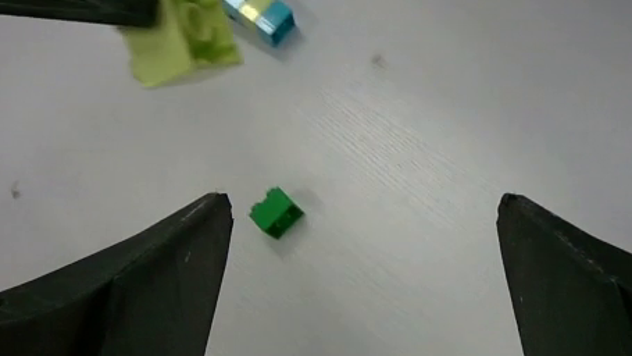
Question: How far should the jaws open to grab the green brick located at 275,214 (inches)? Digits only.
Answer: 1.2

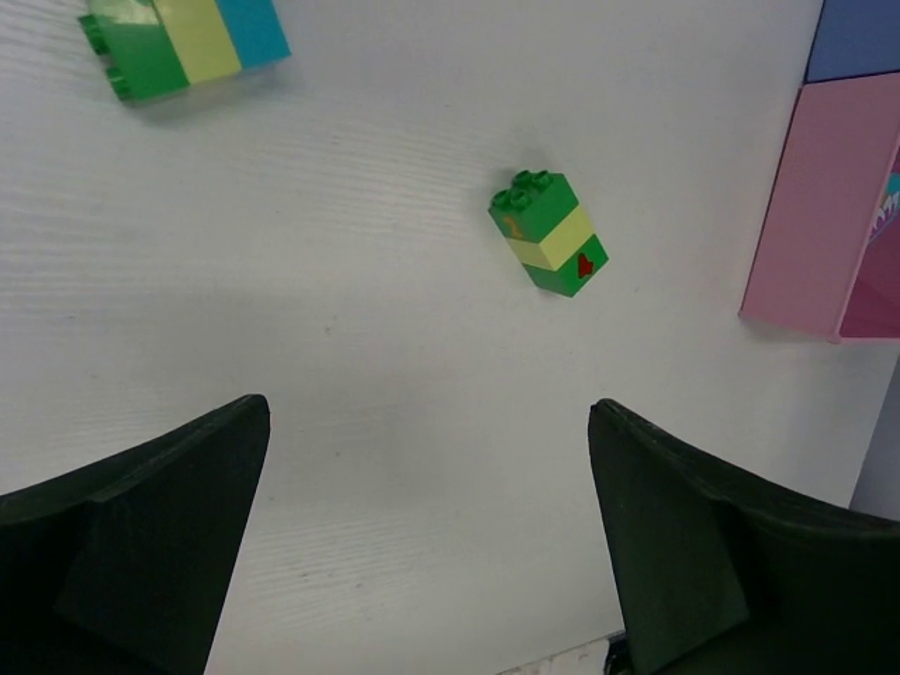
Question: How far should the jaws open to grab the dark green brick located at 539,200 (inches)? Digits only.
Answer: 1.6

